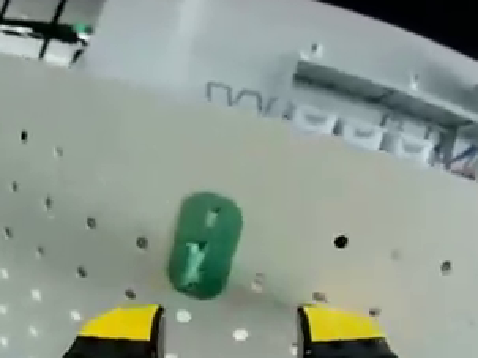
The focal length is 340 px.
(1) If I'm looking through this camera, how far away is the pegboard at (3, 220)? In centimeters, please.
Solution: 14.4 cm.
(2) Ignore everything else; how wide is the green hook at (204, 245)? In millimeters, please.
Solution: About 26 mm.
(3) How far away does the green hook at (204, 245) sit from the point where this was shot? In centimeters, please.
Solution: I'd say 12.9 cm.
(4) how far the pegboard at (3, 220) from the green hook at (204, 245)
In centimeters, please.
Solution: I'd say 10.9 cm.
